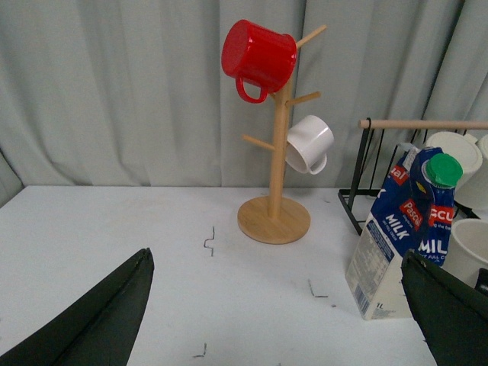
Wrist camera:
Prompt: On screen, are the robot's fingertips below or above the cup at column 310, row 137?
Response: Below

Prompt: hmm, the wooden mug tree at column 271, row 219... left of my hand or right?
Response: Right

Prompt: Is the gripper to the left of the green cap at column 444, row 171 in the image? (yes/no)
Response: Yes

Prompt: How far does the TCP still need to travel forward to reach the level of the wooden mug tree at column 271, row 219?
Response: About 34.0 centimeters

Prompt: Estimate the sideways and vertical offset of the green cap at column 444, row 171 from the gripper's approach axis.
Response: Right by 17.3 centimeters, then down by 5.4 centimeters

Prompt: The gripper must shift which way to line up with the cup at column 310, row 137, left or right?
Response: Right

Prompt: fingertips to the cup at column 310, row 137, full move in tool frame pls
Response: Right by 9.1 centimeters, then down by 9.2 centimeters, then forward by 35.0 centimeters

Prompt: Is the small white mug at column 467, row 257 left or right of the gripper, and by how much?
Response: Right by 24.9 centimeters

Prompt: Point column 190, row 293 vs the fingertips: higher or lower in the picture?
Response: Lower

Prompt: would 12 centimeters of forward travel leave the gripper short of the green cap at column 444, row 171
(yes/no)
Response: Yes

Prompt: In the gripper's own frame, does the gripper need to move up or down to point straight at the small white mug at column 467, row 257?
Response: Down

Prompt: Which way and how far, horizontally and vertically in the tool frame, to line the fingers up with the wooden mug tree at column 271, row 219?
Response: Right by 3.9 centimeters, then down by 23.3 centimeters

